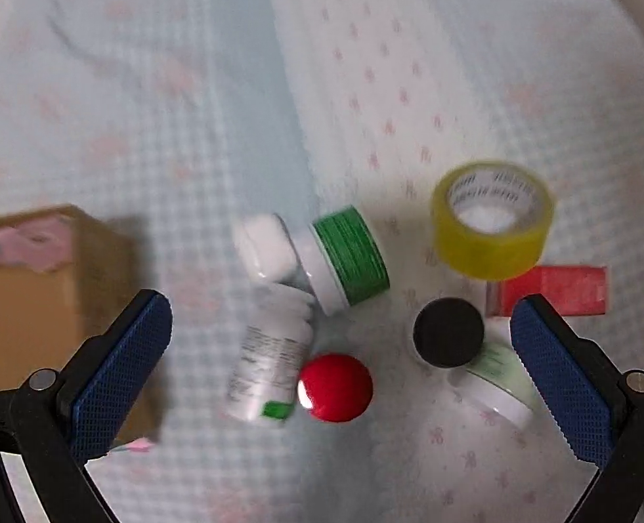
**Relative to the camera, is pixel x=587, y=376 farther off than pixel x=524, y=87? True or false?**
False

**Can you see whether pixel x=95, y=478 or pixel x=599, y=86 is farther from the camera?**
Pixel x=599, y=86

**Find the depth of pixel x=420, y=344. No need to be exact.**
27 centimeters

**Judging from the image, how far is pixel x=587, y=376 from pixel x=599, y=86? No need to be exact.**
45 centimeters

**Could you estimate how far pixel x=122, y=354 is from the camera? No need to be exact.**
9 centimeters

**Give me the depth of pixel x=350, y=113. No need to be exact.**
34 centimeters

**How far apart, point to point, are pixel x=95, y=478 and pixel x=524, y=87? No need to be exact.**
55 centimeters

